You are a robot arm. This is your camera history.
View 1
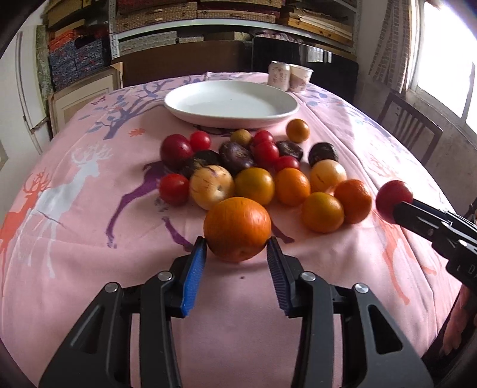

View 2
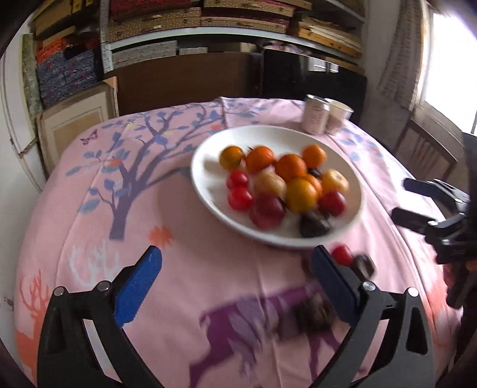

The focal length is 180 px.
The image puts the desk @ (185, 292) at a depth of sixteen centimetres.
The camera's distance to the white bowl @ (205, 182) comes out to twenty-four centimetres.
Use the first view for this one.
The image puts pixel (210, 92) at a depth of thirty-seven centimetres.
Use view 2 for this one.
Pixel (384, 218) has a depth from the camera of twenty-three centimetres.
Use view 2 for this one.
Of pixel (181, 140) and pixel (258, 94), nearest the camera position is pixel (181, 140).
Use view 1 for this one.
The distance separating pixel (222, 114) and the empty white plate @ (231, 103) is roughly seven centimetres.
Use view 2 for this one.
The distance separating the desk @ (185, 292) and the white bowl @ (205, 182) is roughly fourteen centimetres.
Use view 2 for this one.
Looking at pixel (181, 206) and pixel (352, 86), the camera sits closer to pixel (181, 206).
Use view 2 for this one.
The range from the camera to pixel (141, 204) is twenty-three centimetres.
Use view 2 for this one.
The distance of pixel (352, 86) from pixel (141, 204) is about one hundred fifty-five centimetres.
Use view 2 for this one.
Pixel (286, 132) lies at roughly thirty-four centimetres from the camera.
